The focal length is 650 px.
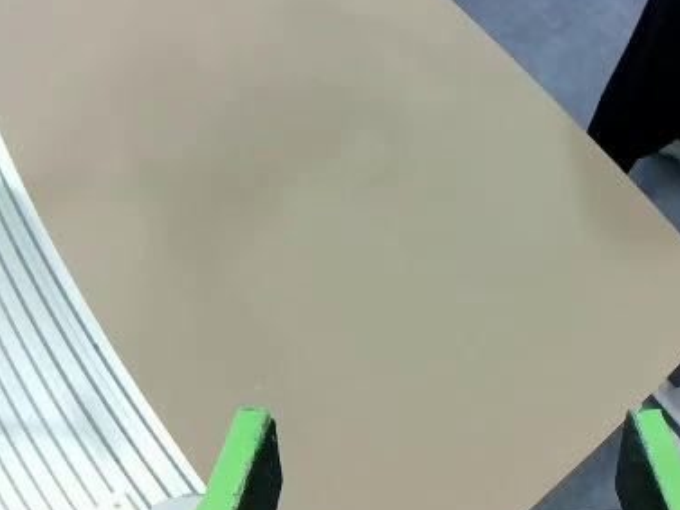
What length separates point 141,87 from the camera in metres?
0.797

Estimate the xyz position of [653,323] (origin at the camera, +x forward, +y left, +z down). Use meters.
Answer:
(0.677, -0.353, 0.078)

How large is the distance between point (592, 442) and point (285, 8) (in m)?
0.662

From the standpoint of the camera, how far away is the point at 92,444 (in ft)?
2.569

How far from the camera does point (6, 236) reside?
0.887 metres

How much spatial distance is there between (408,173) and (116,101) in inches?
15.11

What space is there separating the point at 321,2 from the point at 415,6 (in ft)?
0.415

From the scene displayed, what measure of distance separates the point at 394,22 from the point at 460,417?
50.9 centimetres

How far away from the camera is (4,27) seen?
847mm

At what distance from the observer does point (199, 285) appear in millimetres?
706

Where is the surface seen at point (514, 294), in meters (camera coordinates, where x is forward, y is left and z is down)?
(0.693, -0.190, 0.043)

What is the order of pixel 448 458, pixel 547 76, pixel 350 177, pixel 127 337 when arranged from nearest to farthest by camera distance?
pixel 448 458
pixel 127 337
pixel 350 177
pixel 547 76

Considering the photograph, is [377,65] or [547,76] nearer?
[377,65]

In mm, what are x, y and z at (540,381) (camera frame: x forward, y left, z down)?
(659, -210, 134)

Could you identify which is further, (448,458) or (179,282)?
(179,282)

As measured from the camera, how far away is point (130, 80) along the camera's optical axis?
80.3 centimetres

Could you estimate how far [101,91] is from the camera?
798 millimetres

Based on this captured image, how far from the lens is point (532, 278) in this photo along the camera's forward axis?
699 mm

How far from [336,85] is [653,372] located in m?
0.508

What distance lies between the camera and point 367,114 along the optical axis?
2.541 feet

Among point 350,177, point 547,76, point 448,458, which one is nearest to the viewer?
point 448,458

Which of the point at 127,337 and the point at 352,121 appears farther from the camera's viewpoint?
the point at 352,121

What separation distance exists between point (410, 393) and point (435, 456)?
2.76 inches
